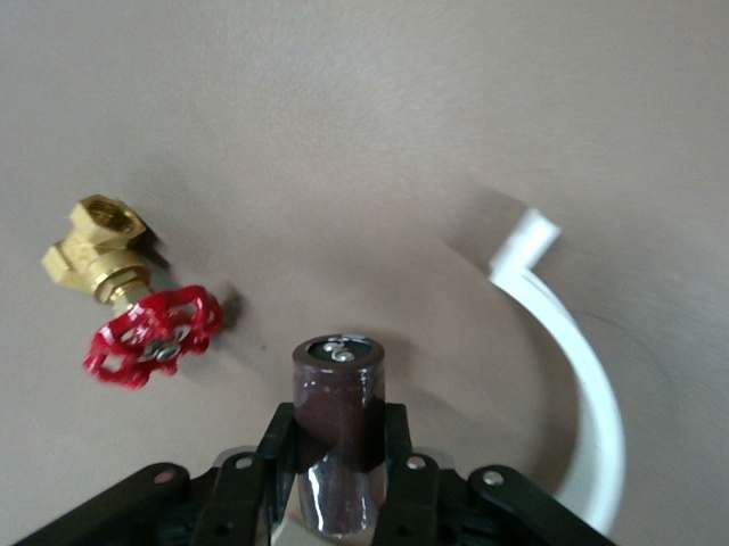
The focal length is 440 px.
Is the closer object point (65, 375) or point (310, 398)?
point (310, 398)

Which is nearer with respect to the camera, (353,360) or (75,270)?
(353,360)

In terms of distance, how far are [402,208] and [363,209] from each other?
0.015 metres

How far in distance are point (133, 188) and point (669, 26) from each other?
0.206 meters

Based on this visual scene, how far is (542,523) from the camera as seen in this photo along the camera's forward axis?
9.3 centimetres

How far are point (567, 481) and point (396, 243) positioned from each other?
0.116 metres

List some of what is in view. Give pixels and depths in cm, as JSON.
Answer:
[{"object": "dark brown electrolytic capacitor", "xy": [338, 422], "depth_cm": 13.8}, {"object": "red handle", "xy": [134, 330], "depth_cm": 15.4}]

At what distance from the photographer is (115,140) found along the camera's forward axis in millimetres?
186

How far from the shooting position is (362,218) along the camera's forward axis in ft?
0.561

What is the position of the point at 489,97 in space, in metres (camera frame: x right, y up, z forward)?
(0.042, 0.063, 0.153)

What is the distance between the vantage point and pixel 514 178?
157mm

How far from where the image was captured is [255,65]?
167 millimetres

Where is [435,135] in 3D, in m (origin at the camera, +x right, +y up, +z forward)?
(0.024, 0.051, 0.159)

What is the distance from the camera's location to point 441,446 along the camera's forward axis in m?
0.184

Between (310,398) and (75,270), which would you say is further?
(75,270)

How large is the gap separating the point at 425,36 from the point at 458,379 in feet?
0.420

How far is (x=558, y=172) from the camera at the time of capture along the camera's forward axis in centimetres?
15.3

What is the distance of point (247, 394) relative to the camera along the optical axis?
0.650 ft
